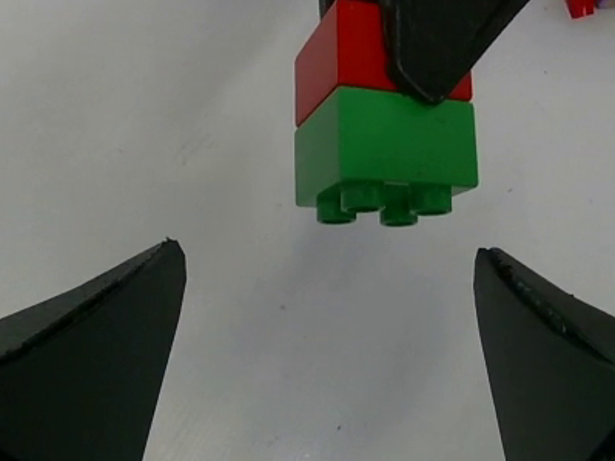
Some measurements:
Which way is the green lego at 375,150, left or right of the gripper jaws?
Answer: right
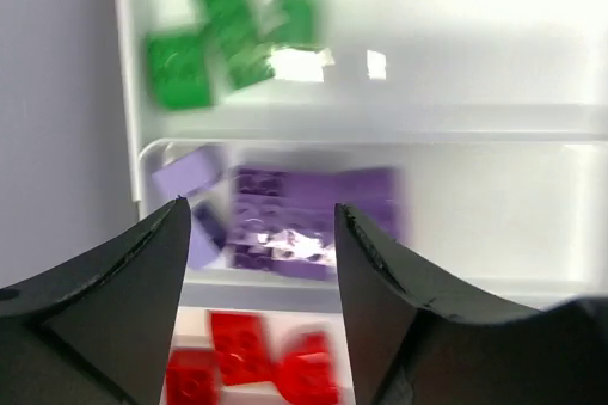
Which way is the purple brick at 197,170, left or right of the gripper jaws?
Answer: left
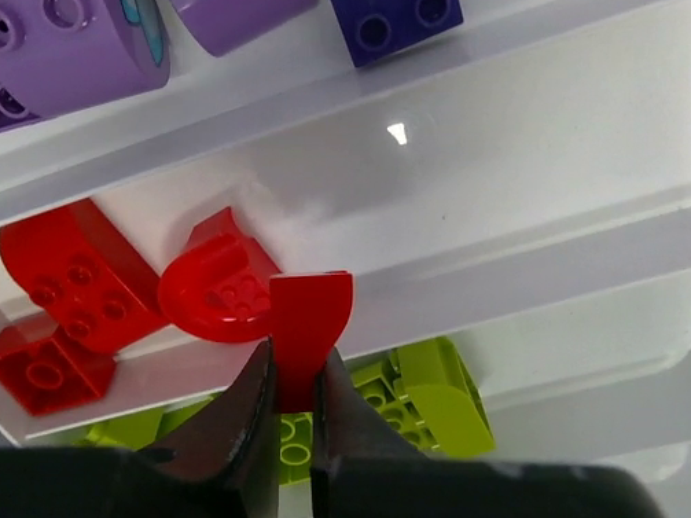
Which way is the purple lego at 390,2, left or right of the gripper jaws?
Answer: right
